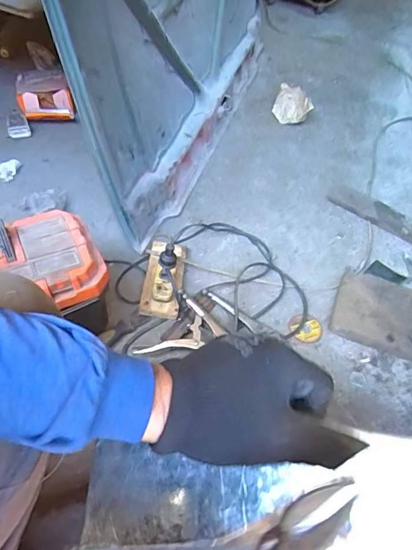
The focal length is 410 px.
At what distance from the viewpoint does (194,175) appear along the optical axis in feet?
3.85

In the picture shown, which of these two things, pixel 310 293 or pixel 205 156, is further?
pixel 205 156

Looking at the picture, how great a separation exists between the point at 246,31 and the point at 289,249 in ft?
3.04

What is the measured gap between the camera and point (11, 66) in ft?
4.98

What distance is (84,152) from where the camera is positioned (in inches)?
46.53

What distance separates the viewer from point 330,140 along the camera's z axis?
1.34 metres

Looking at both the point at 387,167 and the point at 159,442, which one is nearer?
the point at 159,442

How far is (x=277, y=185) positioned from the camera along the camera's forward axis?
3.857 ft

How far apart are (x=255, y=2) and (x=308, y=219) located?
3.239 ft

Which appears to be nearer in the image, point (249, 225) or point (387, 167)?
point (249, 225)

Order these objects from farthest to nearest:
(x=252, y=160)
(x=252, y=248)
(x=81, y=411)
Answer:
(x=252, y=160)
(x=252, y=248)
(x=81, y=411)

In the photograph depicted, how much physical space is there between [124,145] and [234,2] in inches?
32.11

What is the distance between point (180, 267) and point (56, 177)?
0.48 meters

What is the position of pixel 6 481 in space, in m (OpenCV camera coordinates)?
(-0.168, 0.174, 0.347)

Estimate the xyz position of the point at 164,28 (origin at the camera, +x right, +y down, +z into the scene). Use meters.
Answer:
(-0.094, -0.555, 0.926)

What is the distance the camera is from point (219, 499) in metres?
0.31

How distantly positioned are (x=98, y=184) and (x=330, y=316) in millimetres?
690

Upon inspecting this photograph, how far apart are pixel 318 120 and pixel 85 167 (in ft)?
2.67

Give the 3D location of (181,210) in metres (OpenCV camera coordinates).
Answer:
(-0.064, -0.167, 1.074)

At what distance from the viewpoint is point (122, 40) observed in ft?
2.61

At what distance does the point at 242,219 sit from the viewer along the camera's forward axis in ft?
3.55

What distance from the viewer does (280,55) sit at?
68.75 inches

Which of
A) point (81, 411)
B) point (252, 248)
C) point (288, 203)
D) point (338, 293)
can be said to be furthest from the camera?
point (288, 203)
